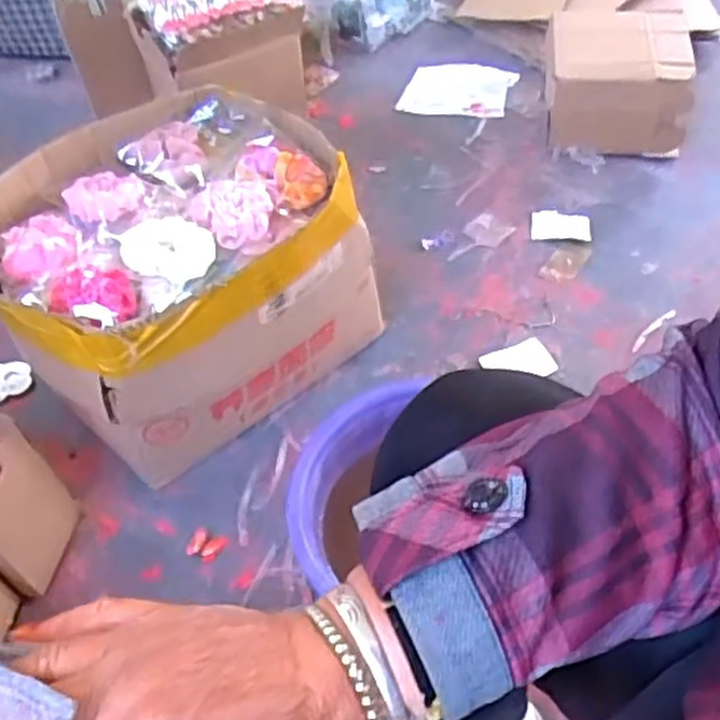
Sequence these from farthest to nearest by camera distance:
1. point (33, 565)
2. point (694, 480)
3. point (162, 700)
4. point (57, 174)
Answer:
1. point (57, 174)
2. point (33, 565)
3. point (694, 480)
4. point (162, 700)

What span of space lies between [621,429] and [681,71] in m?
1.109

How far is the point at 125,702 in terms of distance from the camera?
256 millimetres

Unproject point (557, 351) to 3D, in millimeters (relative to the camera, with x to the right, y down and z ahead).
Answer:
(271, -11, 1046)

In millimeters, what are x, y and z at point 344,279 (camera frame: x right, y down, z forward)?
(-17, -94, 923)

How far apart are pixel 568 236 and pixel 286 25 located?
0.593 metres

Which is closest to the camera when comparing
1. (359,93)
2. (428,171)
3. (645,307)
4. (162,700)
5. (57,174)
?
(162,700)

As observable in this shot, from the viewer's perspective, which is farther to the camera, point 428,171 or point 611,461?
point 428,171

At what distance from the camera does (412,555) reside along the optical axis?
0.945 feet

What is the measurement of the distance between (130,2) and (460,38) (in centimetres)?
66.1

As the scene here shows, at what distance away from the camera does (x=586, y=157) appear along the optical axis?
4.281 feet

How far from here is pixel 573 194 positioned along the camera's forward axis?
1248 mm

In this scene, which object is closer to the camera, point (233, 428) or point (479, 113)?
point (233, 428)

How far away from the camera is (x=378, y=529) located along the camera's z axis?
30.3cm

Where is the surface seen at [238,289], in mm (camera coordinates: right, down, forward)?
(-116, -69, 774)

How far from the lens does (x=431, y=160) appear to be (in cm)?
134.0

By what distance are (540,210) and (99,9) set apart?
32.95 inches

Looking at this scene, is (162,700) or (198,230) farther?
(198,230)

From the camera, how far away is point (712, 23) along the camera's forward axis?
61.73 inches

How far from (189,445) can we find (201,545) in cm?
12.3

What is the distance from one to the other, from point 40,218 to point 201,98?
0.871ft

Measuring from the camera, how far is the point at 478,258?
116.3cm

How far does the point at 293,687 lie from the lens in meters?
0.268
